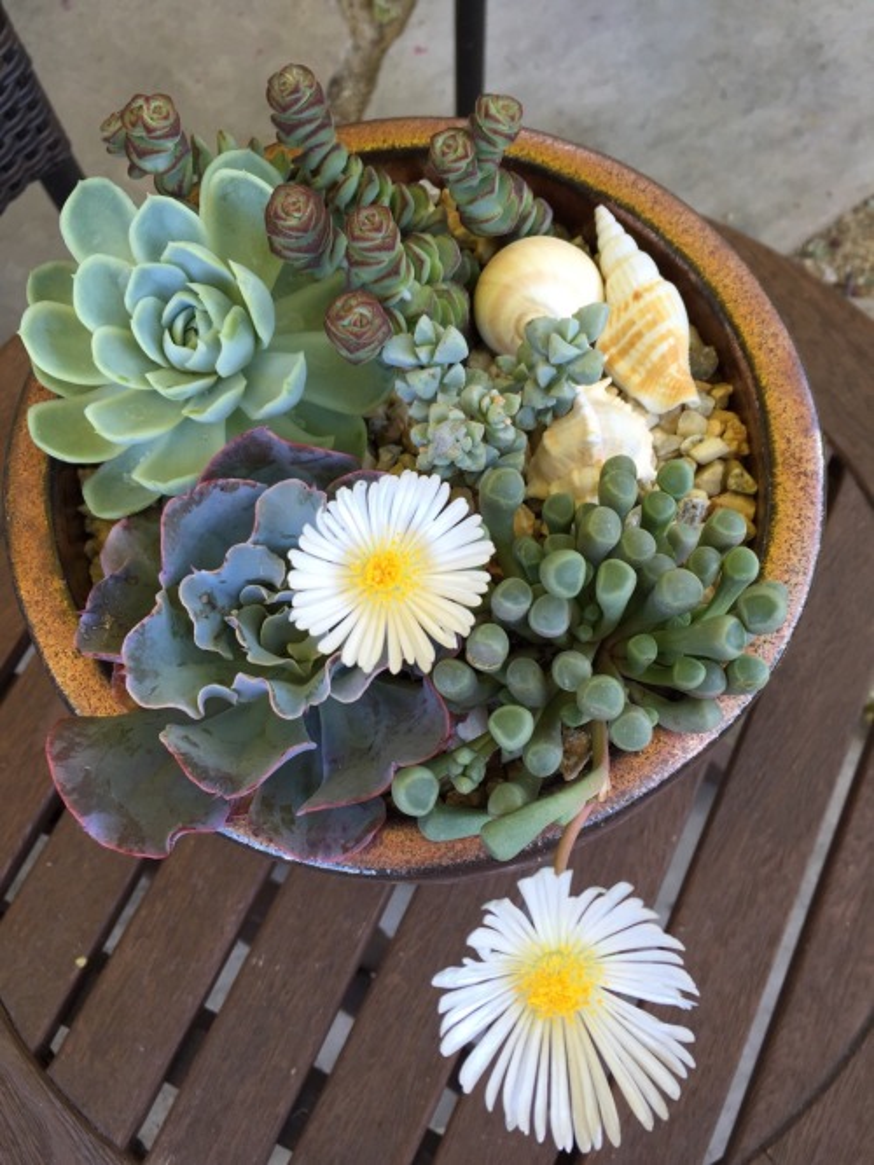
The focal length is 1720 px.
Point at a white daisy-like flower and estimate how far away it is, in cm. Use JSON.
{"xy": [570, 1012], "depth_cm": 45.5}
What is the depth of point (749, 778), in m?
0.607
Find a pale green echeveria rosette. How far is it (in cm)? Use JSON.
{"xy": [182, 339], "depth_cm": 51.3}
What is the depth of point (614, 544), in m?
0.475
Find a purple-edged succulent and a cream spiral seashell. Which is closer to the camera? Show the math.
Purple-edged succulent: pixel (235, 678), depth ≈ 48.2 cm
Cream spiral seashell: pixel (642, 323), depth ≈ 54.6 cm
Comparison: 48.2 < 54.6
Answer: purple-edged succulent
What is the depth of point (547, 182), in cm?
57.3
